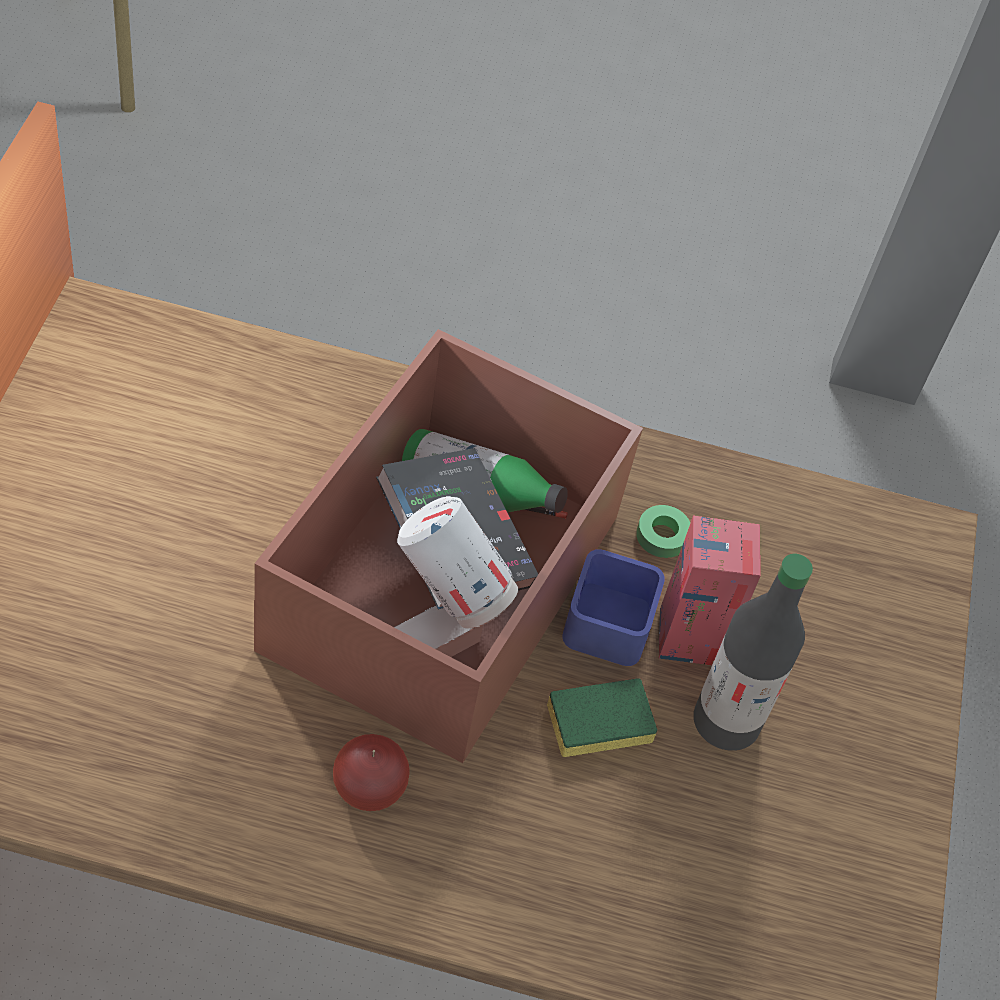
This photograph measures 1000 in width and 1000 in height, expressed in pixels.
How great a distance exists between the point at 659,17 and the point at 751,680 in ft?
7.880

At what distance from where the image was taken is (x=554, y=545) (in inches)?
78.80

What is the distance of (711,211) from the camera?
345.7cm

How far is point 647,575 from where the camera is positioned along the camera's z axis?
1.934m

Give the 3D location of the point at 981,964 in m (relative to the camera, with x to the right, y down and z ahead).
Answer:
(0.716, 0.690, 2.565)

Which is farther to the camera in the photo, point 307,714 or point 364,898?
point 307,714

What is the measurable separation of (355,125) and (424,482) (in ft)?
5.811

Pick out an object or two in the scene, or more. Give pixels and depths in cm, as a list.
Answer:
- box (708, 588): 181.2 cm

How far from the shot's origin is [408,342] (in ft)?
10.356

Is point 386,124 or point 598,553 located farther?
point 386,124

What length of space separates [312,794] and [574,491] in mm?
488

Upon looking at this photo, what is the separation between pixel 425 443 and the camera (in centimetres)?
198.5

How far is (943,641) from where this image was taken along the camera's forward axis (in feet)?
6.528

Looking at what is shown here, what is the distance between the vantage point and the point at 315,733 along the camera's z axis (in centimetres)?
182.4

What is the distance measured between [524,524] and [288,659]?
0.336 m

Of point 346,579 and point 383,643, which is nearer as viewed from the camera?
point 383,643

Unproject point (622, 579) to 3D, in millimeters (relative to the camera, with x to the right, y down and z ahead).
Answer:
(139, 90, 1954)

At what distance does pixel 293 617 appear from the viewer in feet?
5.835
